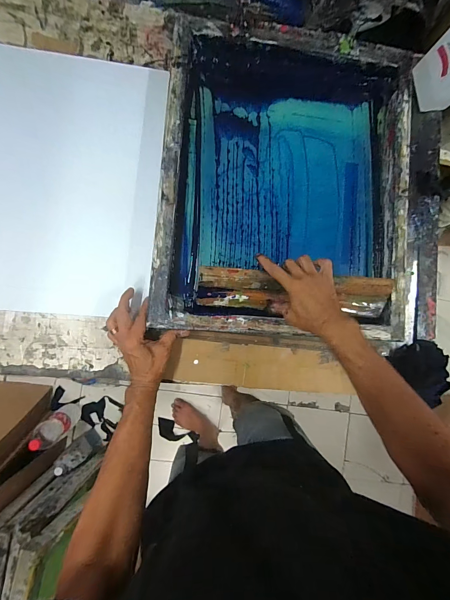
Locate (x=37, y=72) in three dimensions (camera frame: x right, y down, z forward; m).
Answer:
(-0.334, -0.405, 0.531)

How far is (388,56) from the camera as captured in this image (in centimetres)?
55.8

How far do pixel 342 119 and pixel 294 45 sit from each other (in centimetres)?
15.9

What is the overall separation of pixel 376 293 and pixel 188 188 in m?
0.383

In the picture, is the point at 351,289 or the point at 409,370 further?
the point at 409,370

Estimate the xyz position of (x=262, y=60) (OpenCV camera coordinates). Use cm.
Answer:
(7.0, -44.9, 55.7)

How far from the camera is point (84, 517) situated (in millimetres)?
357

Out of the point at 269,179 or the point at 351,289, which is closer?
the point at 351,289

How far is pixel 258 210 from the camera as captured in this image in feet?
1.836

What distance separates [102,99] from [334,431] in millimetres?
1445

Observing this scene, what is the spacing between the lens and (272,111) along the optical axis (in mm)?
567

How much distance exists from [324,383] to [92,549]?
0.429 m

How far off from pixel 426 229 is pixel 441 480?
462mm

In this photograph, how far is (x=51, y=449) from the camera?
3.637 feet

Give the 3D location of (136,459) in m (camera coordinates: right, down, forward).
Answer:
(-0.121, 0.219, 0.409)

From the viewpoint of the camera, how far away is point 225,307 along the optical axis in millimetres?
521

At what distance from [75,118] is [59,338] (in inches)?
15.75

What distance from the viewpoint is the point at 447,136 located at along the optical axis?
653 mm

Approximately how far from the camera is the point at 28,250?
555mm

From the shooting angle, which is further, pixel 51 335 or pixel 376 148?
pixel 376 148

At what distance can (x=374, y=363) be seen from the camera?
0.408m
